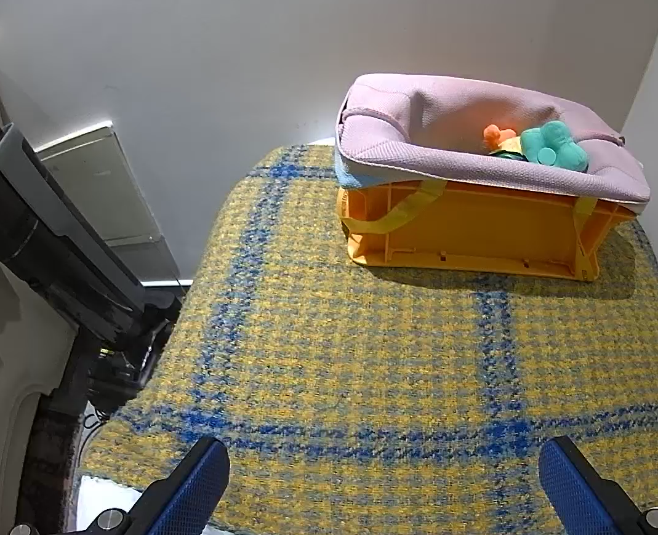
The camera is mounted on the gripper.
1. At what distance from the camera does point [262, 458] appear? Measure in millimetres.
About 272 mm.
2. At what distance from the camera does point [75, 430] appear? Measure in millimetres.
About 783 mm.
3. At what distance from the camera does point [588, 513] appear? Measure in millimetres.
About 58 mm.
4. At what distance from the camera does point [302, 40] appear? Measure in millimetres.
About 488 mm.
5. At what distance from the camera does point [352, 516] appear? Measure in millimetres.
About 235 mm.
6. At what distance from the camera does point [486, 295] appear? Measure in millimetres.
About 365 mm.
